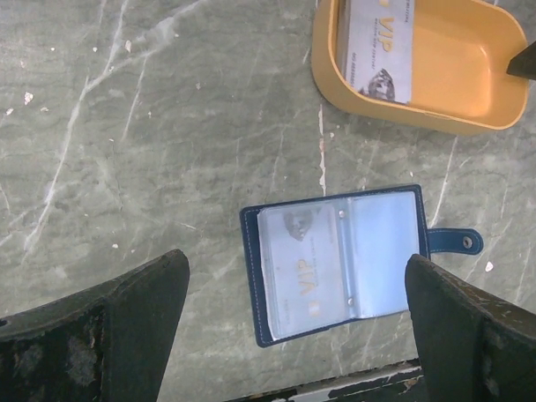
With respect to the fingers, the card holder at x=331, y=246 is located on the right.
Along where the gripper points, the separation between its tips and the silver VIP card at x=302, y=271 is 6.5 cm.
The remaining forward travel before the fingers are even with the card holder at x=331, y=246 is 8.5 cm.
